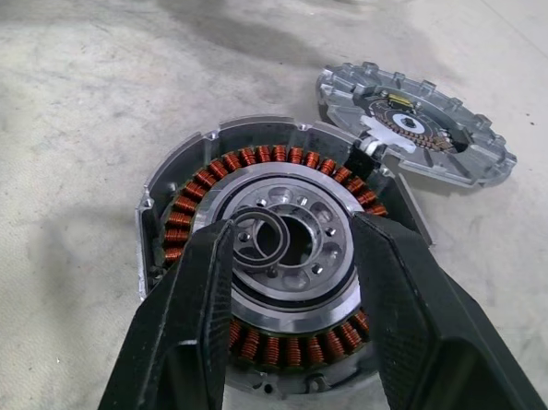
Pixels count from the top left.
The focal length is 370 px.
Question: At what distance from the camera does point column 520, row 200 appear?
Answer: Approx. 16.7 centimetres

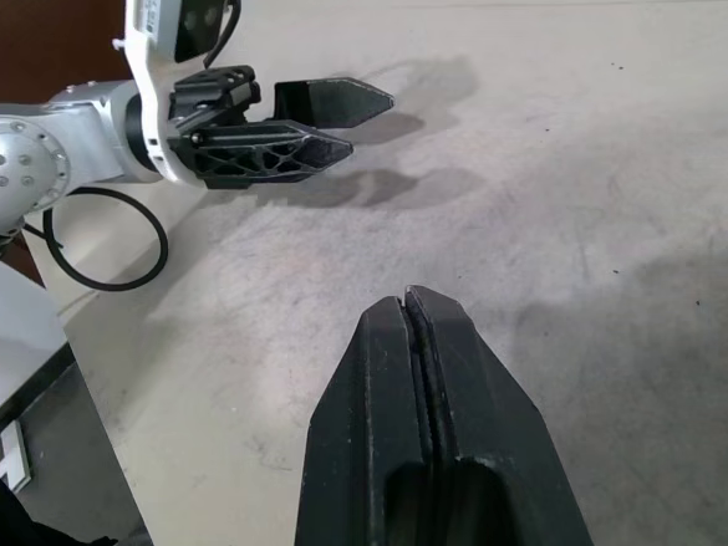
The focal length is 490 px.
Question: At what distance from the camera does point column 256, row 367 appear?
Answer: Approx. 24.5 centimetres

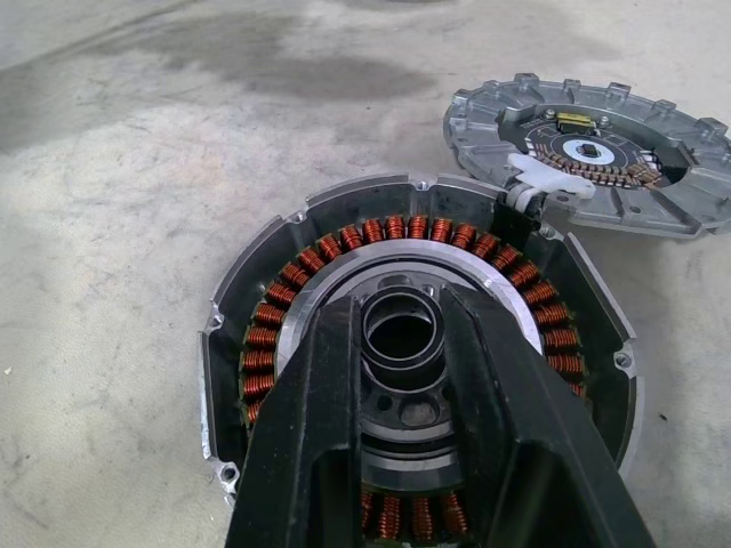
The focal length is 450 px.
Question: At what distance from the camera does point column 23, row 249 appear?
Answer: Approx. 14.8 centimetres

